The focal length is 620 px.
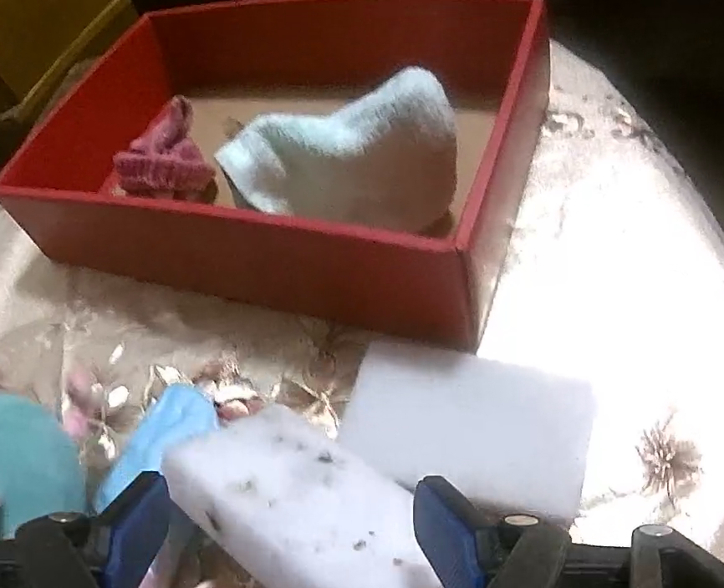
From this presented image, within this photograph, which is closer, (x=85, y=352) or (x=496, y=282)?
(x=496, y=282)

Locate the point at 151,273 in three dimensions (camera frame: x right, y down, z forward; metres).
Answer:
(-0.114, -0.012, 0.326)

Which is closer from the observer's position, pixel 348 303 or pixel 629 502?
pixel 629 502

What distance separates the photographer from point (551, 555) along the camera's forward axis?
8.2 cm

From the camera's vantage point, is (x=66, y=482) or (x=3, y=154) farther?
(x=3, y=154)

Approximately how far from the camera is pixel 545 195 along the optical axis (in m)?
0.311

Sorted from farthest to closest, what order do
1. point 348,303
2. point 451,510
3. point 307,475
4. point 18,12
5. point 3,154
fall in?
point 3,154, point 18,12, point 348,303, point 307,475, point 451,510

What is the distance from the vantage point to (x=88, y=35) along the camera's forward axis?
879 mm

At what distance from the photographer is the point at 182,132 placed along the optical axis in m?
0.341

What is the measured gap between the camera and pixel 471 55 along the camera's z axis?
1.128 ft

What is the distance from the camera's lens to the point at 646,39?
0.456 meters

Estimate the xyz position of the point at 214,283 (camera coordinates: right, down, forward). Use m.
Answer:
(-0.074, -0.006, 0.307)

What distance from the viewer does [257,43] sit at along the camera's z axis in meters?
0.397

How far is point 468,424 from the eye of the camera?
0.229m

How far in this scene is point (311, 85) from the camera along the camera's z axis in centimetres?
40.7

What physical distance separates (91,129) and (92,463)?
231mm

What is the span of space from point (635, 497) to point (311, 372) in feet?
0.497

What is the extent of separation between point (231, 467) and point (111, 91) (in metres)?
0.308

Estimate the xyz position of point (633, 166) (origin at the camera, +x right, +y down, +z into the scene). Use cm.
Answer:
(14.7, -7.0, 31.0)

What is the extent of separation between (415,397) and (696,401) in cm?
12.1

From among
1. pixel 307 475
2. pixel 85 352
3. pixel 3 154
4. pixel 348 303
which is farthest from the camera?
pixel 3 154

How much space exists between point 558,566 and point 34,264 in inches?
15.15

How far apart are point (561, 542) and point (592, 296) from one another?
0.663 feet
